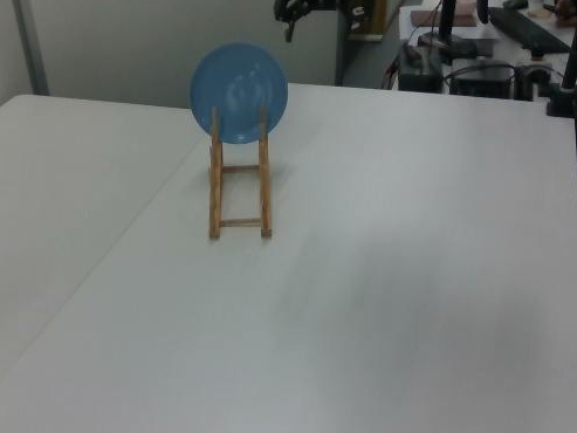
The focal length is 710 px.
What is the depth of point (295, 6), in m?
1.11
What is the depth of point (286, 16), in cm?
111.4
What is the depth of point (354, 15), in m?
1.11
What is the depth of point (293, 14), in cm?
110.8
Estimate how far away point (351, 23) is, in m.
1.13
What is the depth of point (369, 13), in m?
1.11
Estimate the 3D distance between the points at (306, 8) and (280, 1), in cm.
4.1
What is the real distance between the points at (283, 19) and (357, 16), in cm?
11.8
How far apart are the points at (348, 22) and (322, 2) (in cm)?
7.6
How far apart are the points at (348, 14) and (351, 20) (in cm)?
1.9
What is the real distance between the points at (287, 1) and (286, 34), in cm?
6.9
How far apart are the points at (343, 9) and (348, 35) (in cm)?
6.1
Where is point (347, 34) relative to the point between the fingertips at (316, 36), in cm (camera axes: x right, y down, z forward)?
4.7, 0.1, -1.5
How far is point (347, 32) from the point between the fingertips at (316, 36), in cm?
4.9
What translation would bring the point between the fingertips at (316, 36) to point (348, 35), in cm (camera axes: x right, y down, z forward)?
4.9, 0.2, -1.3
